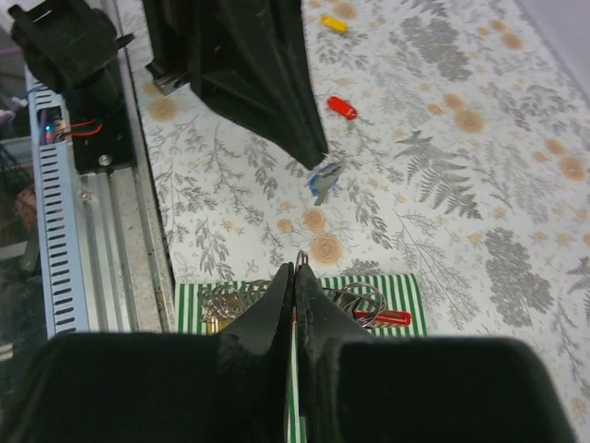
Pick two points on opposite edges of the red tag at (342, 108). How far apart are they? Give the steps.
True span ≈ 4.8 cm
Opposite edges: (328, 99), (356, 116)
Span in pixels = √((356 - 328)² + (116 - 99)²) = 33 px
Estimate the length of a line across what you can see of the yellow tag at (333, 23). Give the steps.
True span ≈ 4.9 cm
Opposite edges: (321, 18), (348, 30)
Span in pixels = √((348 - 321)² + (30 - 18)²) = 30 px
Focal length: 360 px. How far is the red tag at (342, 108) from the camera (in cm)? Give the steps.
Depth = focal length × true span / span in pixels = 360 × 4.8 / 33 = 52.4 cm
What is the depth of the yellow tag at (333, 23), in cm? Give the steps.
Depth = focal length × true span / span in pixels = 360 × 4.9 / 30 = 58.8 cm
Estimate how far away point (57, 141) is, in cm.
45.3
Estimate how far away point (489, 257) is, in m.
0.47
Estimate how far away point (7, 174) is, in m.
0.43
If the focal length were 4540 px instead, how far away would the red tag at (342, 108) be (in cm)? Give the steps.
Depth = focal length × true span / span in pixels = 4540 × 4.8 / 33 = 660.4 cm
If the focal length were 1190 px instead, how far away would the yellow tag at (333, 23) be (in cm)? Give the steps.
Depth = focal length × true span / span in pixels = 1190 × 4.9 / 30 = 194.4 cm
